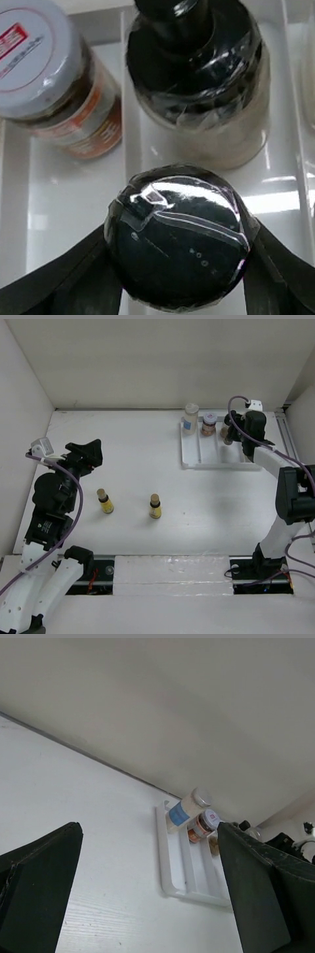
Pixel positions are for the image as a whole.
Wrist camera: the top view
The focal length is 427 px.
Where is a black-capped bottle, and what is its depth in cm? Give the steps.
Location: (179, 249)
Edges: (146, 172), (212, 304)
Apparent span = sqrt((212 - 146)^2 + (304 - 172)^2) = 148 px
True span ≈ 4.3 cm
Depth = focal length * true span / apparent span = 427 * 4.3 / 148 = 12.4 cm
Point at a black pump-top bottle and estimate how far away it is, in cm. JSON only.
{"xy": [195, 61], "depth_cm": 16.4}
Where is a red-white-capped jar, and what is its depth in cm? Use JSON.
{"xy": [38, 72], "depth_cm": 19.8}
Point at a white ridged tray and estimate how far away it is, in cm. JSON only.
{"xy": [68, 214], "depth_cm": 27.9}
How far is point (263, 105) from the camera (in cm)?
20.8
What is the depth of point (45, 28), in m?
0.202
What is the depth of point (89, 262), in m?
0.102
